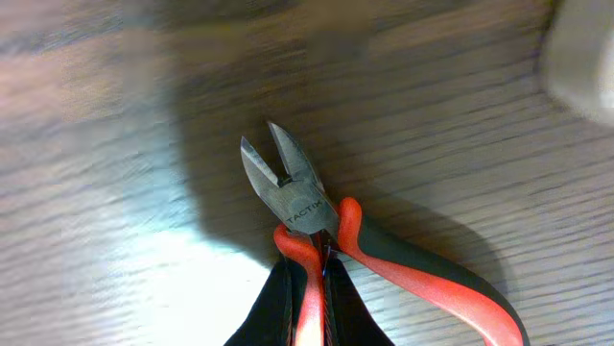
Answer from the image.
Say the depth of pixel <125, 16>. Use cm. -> 6.7
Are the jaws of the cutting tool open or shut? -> Open
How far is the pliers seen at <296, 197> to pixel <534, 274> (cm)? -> 8.5
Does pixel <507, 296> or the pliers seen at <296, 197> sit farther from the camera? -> pixel <507, 296>
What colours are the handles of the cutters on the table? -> Red and black
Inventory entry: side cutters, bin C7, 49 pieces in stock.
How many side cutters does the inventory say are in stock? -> The inventory lists 49 pieces in stock.
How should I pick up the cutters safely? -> By the handles, away from the blades
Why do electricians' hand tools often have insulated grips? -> Insulated grips help protect the user from electric shock.
